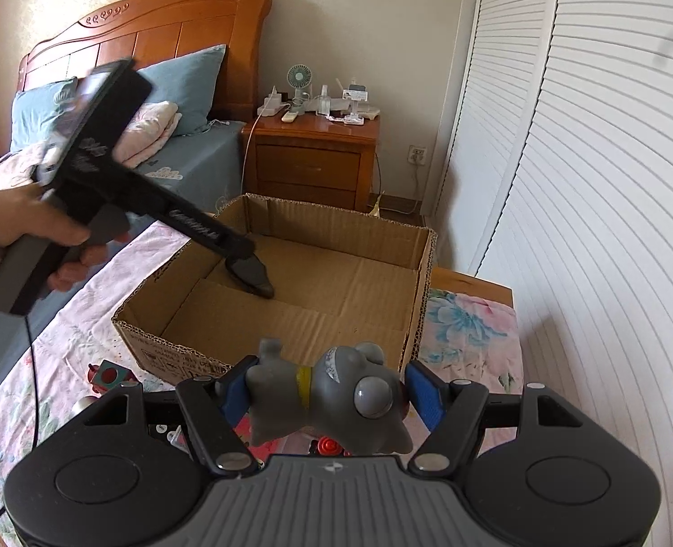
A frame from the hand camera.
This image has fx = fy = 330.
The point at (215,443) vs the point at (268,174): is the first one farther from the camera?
No
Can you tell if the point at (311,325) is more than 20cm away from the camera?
Yes
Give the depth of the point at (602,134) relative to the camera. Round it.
Approximately 32cm
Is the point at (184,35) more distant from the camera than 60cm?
Yes
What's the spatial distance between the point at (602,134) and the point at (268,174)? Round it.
Approximately 106cm
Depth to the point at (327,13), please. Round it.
Approximately 107cm
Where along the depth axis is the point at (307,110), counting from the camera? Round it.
Approximately 123cm
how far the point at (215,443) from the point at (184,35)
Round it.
Approximately 155cm
